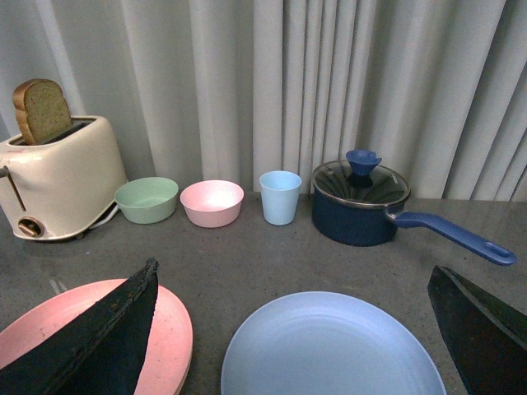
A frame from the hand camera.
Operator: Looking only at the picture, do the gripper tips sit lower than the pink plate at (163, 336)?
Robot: No.
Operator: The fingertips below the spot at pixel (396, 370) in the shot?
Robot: No.
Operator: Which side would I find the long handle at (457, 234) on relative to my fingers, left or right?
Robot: Confirmed: right.
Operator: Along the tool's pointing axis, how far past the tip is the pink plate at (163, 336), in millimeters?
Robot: 173 millimeters along the approach axis.
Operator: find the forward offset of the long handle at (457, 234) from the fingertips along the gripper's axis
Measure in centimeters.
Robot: Around 27.7 centimeters to go.
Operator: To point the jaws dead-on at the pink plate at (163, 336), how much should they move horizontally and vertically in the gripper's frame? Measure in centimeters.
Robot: It's 12.5 centimeters left and 25.5 centimeters down.
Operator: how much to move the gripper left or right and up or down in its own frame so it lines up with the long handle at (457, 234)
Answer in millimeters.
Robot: Move 248 millimeters right and 185 millimeters down.
